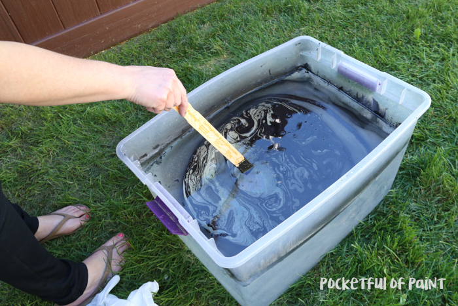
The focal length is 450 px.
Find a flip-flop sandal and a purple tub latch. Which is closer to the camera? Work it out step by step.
Flip-flop sandal: pixel (62, 223), depth ≈ 112.5 cm
Purple tub latch: pixel (166, 216), depth ≈ 88.8 cm
Compare the depths: 88.8 < 112.5
Closer: purple tub latch
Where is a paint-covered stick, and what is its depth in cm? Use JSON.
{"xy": [216, 139], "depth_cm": 99.2}
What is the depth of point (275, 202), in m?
1.021
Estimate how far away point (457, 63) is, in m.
1.305
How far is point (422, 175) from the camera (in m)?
1.075
